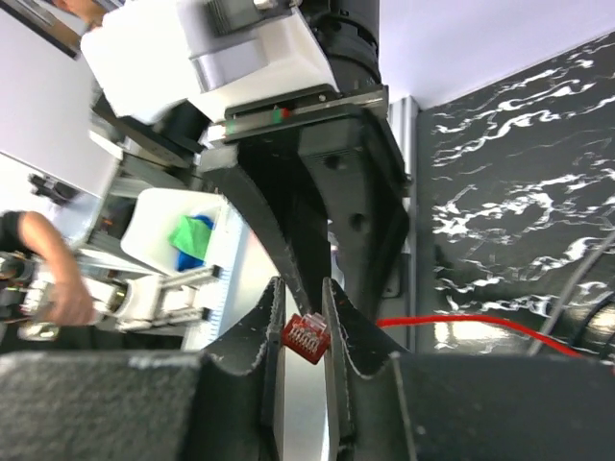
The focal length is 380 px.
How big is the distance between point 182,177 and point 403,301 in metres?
2.35

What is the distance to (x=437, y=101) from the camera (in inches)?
27.35

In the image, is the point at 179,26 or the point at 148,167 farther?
the point at 148,167

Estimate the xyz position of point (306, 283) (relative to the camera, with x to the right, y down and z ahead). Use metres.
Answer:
(-0.003, 0.025, 0.192)

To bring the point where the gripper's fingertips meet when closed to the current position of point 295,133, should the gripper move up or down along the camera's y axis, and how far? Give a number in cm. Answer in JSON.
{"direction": "up", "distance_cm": 5.9}

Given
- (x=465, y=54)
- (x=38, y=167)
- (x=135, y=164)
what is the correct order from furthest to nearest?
(x=135, y=164), (x=38, y=167), (x=465, y=54)

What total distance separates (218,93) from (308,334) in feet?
0.33

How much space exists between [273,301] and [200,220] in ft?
5.03

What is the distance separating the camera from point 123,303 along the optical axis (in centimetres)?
101.5

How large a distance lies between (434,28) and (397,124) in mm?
177

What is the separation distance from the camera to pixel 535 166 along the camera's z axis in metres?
0.52

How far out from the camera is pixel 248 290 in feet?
2.77

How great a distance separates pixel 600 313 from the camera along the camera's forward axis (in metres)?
0.40

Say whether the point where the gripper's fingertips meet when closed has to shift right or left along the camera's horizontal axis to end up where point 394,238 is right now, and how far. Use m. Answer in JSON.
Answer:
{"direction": "right", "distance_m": 0.044}

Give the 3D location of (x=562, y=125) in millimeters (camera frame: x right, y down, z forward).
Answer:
(347, -151, 513)

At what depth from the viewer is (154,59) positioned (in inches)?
4.19

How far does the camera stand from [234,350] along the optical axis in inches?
3.07

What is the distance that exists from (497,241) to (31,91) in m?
2.16

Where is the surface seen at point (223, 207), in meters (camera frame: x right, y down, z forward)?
(-0.248, -0.075, 1.064)

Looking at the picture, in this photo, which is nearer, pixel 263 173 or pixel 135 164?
pixel 263 173

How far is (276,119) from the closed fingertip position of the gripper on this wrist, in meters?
0.07

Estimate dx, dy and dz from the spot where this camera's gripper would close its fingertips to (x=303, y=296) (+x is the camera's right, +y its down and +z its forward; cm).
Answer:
(-0.2, 1.2, 4.6)

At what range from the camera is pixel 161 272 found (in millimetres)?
1530

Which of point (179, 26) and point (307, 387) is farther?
point (307, 387)

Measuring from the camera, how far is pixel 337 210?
16.3 centimetres

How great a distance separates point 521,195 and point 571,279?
0.13 m

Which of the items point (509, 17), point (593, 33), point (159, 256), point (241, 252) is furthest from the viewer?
point (159, 256)
